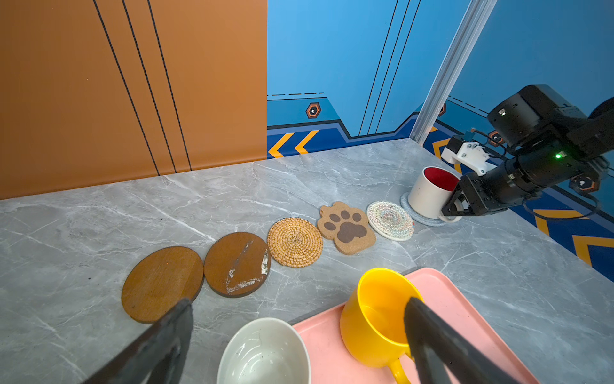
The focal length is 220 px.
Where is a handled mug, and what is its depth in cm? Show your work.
Location: (429, 196)
Edges: (431, 218), (446, 170)
Size in the image = sqrt((446 - 431)**2 + (218 - 170)**2) = 50 px
Real size ~ 11.2 cm
Distance = focal length * real size / size in the image = 220 * 11.2 / 50 = 49.3 cm
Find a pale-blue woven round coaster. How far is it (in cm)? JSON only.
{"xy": [422, 220], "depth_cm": 48.6}
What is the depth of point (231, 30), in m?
0.420
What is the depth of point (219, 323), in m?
0.304
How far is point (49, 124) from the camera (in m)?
0.395
